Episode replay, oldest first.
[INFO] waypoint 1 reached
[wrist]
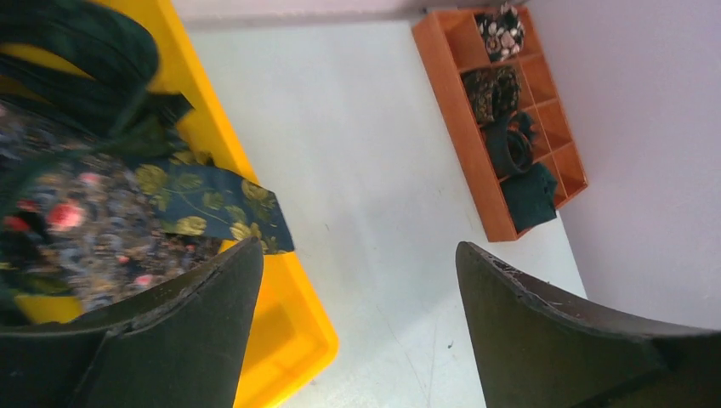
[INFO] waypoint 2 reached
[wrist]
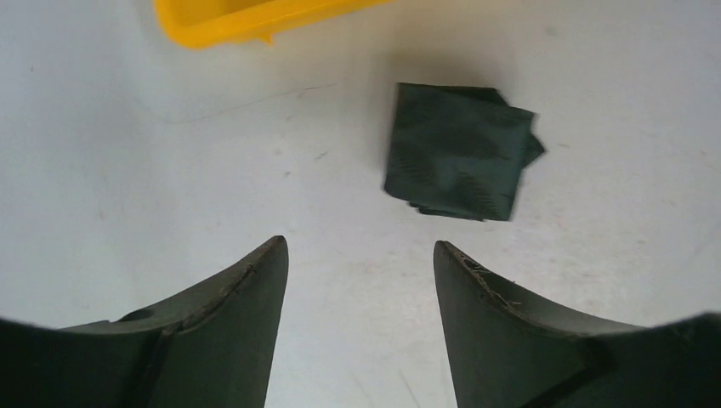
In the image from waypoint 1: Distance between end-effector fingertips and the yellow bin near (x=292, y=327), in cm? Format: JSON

{"result_cm": 23.0}

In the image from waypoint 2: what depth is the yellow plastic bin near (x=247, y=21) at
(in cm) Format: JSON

{"result_cm": 20.9}

